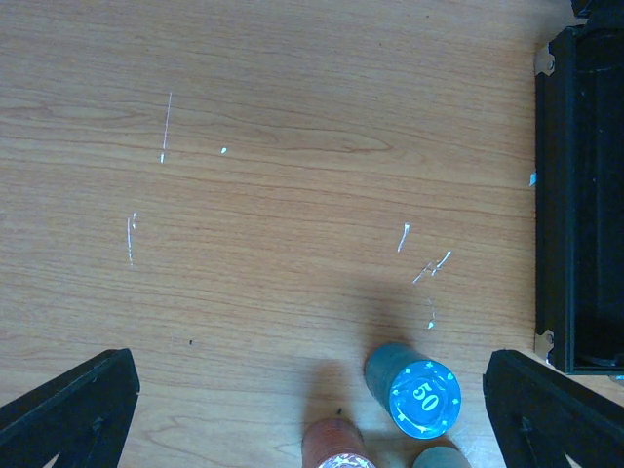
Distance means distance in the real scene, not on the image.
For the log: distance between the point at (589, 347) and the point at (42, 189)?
~35.0 cm.
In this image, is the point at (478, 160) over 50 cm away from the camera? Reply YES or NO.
NO.
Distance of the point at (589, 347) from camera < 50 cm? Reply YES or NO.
YES.
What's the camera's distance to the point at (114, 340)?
~24.3 cm.
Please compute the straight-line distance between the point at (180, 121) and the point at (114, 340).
~14.8 cm.
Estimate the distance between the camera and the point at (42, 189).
~24.4 cm.
